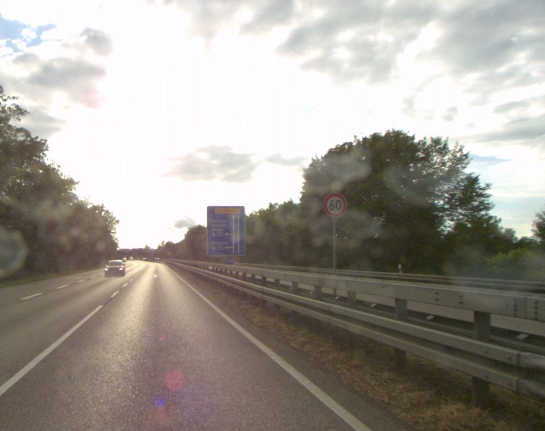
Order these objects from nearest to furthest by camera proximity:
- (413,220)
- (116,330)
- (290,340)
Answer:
(290,340) → (116,330) → (413,220)

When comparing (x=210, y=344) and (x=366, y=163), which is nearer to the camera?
(x=210, y=344)

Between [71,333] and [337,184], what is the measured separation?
31.8m

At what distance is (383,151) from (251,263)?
35.7 metres

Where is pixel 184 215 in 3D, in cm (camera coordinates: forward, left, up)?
(2606, 576, 6)

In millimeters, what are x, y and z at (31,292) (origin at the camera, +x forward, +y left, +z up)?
(17930, 12047, -3777)

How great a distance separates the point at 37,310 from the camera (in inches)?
462

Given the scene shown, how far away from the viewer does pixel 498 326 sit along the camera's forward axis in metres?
4.02

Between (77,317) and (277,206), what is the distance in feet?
170

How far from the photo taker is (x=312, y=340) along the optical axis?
8.17m

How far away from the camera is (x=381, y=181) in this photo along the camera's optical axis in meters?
33.6

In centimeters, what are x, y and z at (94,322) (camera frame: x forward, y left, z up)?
(953, 453, -272)

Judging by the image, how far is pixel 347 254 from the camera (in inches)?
1580

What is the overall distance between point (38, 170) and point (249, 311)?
3314 centimetres

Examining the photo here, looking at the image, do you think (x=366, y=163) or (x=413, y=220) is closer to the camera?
(x=413, y=220)

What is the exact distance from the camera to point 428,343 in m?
5.06

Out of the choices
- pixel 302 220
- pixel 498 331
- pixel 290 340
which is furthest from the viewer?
pixel 302 220

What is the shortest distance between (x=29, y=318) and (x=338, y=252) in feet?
112

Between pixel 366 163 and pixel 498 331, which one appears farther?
pixel 366 163

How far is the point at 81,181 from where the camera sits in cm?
5680

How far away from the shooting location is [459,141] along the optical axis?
3455cm

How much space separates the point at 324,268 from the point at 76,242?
43693 millimetres

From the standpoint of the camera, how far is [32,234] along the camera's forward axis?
119 feet
